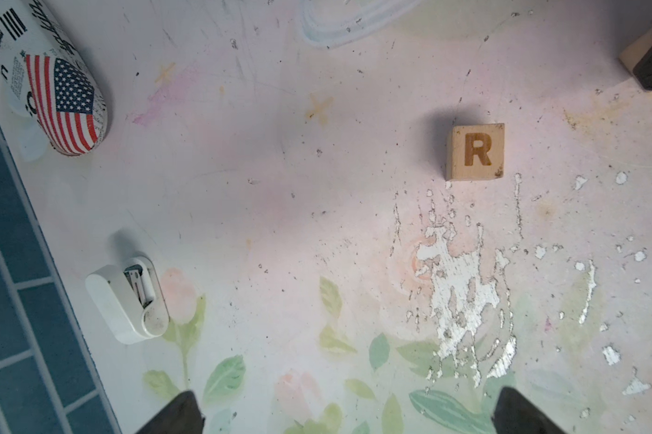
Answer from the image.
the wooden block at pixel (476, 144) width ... 3.2 cm
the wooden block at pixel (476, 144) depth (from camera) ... 18.6 cm
